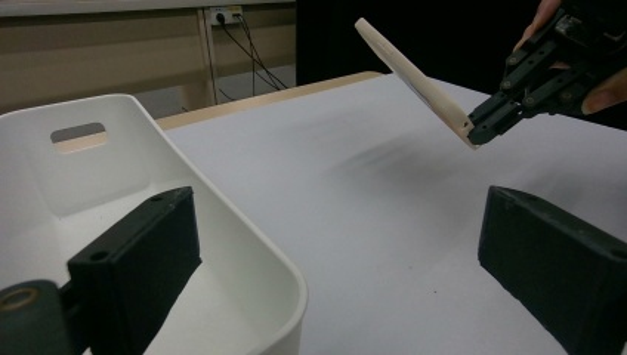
**Question:** So how far away from us is point <201, 194> in this picture?
a. 39.0 centimetres
b. 19.0 centimetres
**Answer:** b

**Question:** What's the length of the vector from point <574, 295> to point <201, 194>?
a. 8.4 centimetres
b. 24.8 centimetres
c. 17.3 centimetres
d. 12.1 centimetres
**Answer:** c

**Question:** From where this photo was taken, how far away is point <348, 321>?
a. 45.4 centimetres
b. 21.5 centimetres
**Answer:** b

**Question:** Determine the distance from point <484, 204> to point <348, 321>.
a. 13.6 centimetres
b. 20.0 centimetres
c. 9.2 centimetres
**Answer:** b

**Question:** Who is nearer to the camera, point <484, 204> or point <618, 92>?
a. point <618, 92>
b. point <484, 204>
**Answer:** a

**Question:** is point <463, 90> further away than 30 centimetres from cam
a. Yes
b. No
**Answer:** a

